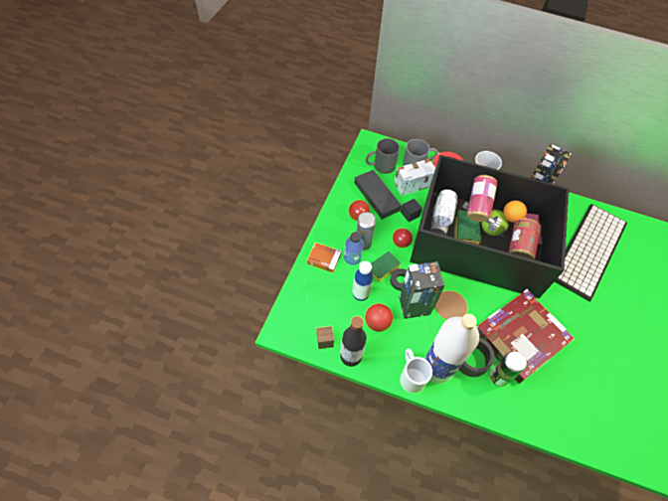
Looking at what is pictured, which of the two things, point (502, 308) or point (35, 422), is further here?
point (35, 422)

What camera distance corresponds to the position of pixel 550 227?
4.769 ft

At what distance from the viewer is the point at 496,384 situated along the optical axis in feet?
4.069

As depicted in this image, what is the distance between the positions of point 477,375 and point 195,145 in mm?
1937

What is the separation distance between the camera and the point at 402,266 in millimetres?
1435

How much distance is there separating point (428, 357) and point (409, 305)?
148mm

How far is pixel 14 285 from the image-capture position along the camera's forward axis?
210.9cm

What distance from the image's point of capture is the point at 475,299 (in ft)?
4.538

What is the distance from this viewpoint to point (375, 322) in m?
1.272

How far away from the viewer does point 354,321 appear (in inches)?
42.85

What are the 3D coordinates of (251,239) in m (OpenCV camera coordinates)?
(-0.383, -0.053, 2.268)

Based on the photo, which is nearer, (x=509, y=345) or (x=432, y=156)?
(x=509, y=345)

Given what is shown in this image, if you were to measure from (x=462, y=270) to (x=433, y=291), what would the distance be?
22.1cm

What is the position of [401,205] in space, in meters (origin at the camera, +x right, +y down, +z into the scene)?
(0.215, -0.144, 1.517)

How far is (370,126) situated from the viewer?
6.262ft

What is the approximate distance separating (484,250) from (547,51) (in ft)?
2.133

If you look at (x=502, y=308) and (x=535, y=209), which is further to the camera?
(x=535, y=209)
